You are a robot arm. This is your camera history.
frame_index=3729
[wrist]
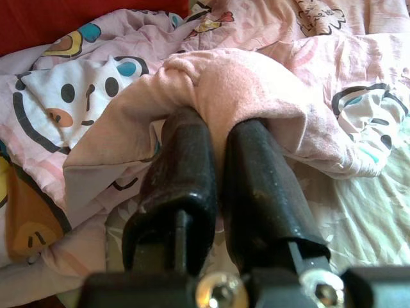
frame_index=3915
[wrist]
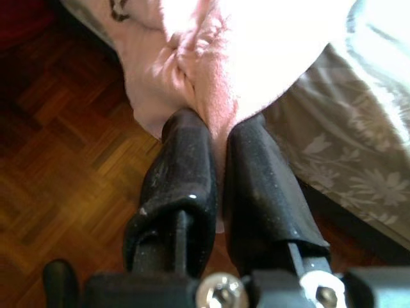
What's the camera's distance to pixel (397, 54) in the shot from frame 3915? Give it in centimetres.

Roughly 35.2 cm.

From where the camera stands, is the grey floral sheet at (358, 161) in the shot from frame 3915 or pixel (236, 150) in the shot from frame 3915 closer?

It's pixel (236, 150) in the shot from frame 3915.

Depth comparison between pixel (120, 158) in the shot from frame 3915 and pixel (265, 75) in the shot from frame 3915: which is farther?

Pixel (120, 158) in the shot from frame 3915 is the more distant one.

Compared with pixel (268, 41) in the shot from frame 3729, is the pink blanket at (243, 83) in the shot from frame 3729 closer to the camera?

Yes

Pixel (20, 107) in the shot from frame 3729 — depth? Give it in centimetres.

The depth is 28.5 cm.

